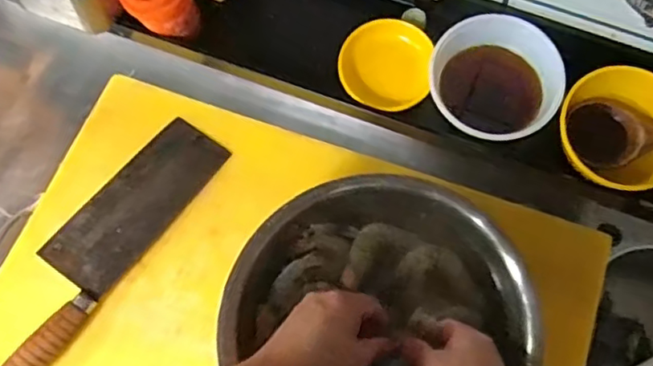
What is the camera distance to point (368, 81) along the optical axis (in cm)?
54.1

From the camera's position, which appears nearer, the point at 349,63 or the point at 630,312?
the point at 349,63

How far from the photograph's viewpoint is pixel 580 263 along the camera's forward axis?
60.3 cm

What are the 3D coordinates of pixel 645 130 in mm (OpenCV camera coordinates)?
(278, -46, 496)

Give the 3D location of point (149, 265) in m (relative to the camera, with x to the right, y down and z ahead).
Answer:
(-0.178, 0.084, 0.625)

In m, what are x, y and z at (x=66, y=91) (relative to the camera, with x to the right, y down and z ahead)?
(-0.303, -0.107, 0.727)

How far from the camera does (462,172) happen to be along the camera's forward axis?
73.9 centimetres

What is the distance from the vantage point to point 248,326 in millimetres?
536

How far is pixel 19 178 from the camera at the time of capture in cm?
70.3

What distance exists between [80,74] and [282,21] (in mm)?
268

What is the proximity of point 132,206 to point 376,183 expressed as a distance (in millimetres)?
269

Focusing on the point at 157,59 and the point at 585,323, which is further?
the point at 157,59

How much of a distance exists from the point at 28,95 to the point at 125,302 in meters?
0.289

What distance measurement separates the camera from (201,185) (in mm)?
658

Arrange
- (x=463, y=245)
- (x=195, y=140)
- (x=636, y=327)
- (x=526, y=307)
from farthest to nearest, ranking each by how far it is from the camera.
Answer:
1. (x=636, y=327)
2. (x=195, y=140)
3. (x=463, y=245)
4. (x=526, y=307)

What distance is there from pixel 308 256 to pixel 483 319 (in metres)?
0.175

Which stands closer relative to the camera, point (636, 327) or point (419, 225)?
point (419, 225)

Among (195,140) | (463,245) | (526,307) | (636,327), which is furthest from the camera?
(636,327)

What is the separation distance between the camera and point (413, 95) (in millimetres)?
529

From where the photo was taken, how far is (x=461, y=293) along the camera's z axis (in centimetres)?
56.4

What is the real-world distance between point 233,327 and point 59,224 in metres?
0.235

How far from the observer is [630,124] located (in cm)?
50.0

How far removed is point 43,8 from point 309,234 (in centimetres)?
31.2
